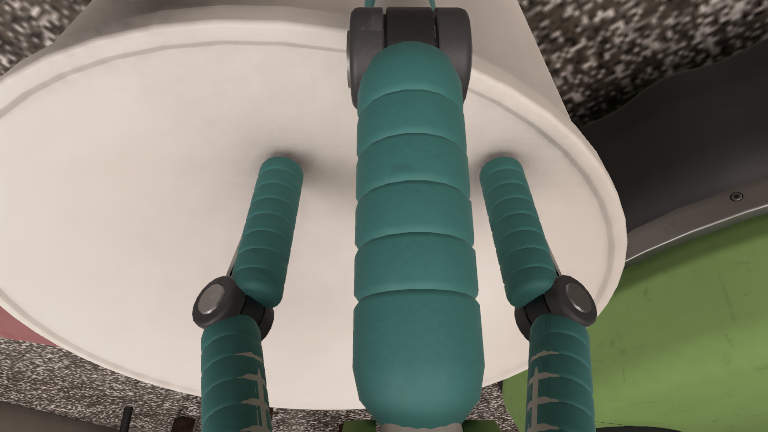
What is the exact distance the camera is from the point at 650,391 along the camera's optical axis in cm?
32.4

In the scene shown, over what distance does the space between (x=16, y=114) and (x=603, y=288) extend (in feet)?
0.744

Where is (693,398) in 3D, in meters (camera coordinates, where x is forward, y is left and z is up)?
(0.328, -0.218, -0.128)

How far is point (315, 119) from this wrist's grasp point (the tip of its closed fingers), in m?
0.026

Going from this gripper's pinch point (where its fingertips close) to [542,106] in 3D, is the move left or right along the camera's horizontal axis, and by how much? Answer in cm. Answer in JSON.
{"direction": "right", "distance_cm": 4.3}

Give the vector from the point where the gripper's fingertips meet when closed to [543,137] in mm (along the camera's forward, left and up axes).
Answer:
(15, -47, 3)

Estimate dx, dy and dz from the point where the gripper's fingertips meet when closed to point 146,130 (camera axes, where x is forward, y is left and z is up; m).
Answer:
(0.012, 0.074, 0.005)

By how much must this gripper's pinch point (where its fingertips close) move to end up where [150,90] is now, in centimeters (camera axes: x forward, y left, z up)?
(0.1, 6.8, 1.4)

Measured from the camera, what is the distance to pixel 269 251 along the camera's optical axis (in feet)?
0.399

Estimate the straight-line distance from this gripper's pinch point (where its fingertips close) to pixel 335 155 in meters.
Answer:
0.027

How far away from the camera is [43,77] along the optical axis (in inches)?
4.91

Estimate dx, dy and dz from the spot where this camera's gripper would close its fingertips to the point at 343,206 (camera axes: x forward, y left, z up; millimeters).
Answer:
(38, 17, -18)

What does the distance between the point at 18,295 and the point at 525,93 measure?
23.3cm

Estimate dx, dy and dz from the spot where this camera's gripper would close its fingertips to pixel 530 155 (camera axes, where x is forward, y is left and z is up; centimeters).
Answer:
(2.0, -4.4, -0.2)

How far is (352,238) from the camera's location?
0.182 m

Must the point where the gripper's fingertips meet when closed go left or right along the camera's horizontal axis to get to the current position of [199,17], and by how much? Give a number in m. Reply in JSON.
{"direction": "left", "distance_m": 0.048}

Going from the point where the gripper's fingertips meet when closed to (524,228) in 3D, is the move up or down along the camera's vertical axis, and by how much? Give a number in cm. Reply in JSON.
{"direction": "down", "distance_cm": 2.5}

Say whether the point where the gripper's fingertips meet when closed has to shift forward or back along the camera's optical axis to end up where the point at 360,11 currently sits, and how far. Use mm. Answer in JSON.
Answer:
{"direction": "back", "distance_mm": 68}

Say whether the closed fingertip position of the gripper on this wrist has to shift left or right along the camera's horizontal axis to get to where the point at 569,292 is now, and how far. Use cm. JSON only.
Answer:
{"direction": "right", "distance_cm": 4.3}

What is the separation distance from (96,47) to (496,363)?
0.805 feet
